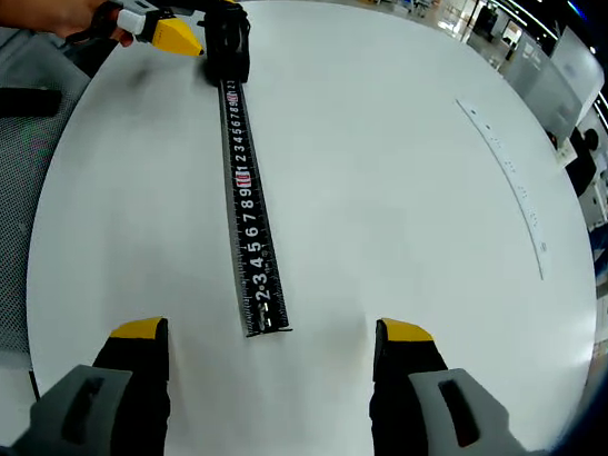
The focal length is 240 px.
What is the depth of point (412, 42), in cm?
34.3
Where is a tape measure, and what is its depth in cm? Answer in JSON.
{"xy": [262, 306], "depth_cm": 12.5}
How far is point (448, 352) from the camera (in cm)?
11.8
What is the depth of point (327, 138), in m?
0.199
